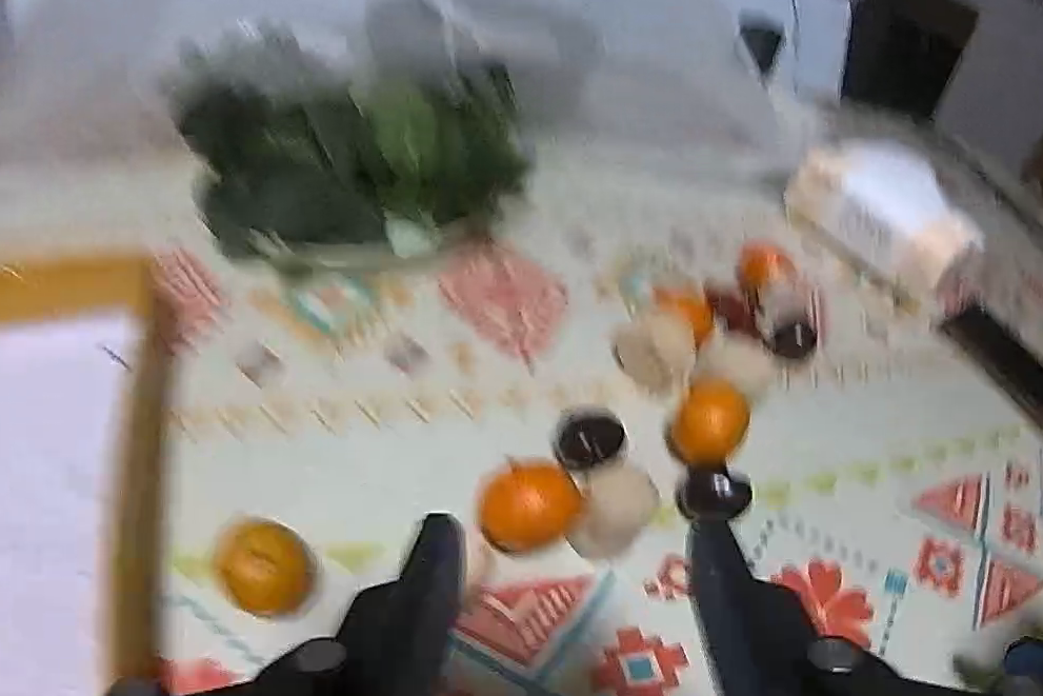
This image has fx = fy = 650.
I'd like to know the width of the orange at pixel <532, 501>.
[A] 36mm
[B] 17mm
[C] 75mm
A

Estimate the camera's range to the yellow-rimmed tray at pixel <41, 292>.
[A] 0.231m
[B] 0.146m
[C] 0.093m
A

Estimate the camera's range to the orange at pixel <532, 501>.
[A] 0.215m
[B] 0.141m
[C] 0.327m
A

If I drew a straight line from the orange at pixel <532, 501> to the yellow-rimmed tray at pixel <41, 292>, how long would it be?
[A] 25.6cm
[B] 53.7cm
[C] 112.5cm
A

